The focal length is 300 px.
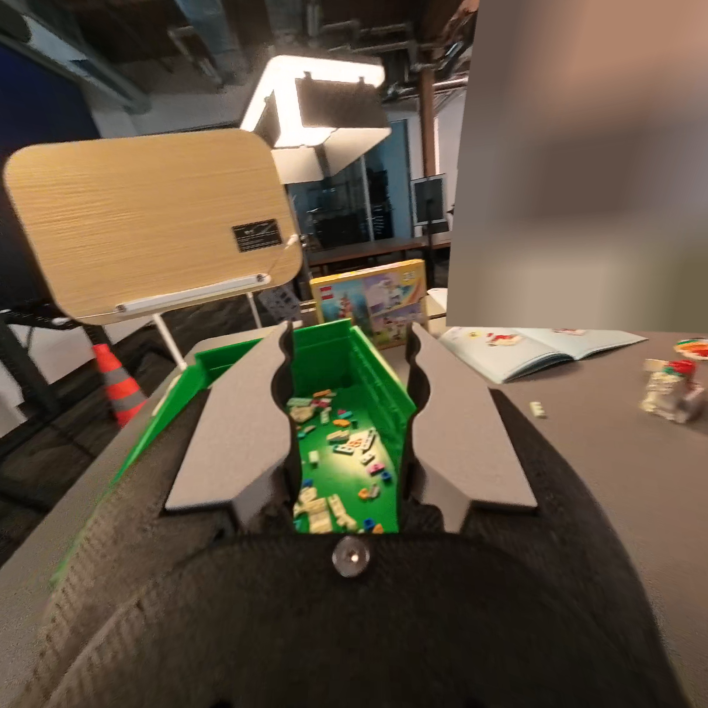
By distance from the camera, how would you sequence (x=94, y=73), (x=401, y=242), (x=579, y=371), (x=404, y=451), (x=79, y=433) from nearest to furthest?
(x=404, y=451) < (x=579, y=371) < (x=79, y=433) < (x=401, y=242) < (x=94, y=73)

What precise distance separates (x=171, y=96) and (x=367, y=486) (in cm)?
573.7

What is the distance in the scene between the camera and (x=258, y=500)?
6.5 cm

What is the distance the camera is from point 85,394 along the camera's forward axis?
1.36 meters

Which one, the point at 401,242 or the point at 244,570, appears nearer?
the point at 244,570

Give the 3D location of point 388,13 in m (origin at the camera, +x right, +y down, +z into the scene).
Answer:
(0.438, -4.289, 3.737)

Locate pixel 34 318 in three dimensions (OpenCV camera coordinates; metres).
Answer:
(-1.241, -0.138, 1.154)

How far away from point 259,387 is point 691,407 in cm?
41.2

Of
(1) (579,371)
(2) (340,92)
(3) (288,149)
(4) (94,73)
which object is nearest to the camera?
(1) (579,371)

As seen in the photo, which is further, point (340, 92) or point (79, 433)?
point (79, 433)

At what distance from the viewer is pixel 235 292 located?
46.8 cm

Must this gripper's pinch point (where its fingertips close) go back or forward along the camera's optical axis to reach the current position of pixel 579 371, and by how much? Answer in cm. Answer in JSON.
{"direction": "forward", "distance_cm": 23.9}

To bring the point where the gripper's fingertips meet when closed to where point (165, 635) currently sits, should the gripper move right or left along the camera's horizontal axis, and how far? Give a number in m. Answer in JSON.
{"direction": "left", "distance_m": 0.027}

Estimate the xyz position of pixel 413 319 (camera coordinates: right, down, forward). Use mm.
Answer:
(106, -63, 533)

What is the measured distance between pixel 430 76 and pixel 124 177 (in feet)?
18.10

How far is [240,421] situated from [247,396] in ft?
0.03

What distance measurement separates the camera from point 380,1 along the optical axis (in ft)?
11.62

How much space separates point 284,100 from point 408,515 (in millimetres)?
578

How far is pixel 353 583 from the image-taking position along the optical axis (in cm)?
4.7

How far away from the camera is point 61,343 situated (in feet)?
9.17

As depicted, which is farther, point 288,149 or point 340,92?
point 288,149

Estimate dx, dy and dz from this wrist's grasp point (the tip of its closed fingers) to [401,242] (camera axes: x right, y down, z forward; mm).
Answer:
(421, -969, 2468)

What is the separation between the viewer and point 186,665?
0.04 meters

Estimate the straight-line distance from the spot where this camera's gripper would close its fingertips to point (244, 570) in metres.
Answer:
0.12

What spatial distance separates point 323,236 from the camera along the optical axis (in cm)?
329.6

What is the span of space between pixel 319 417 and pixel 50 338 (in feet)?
11.61

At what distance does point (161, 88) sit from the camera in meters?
3.96
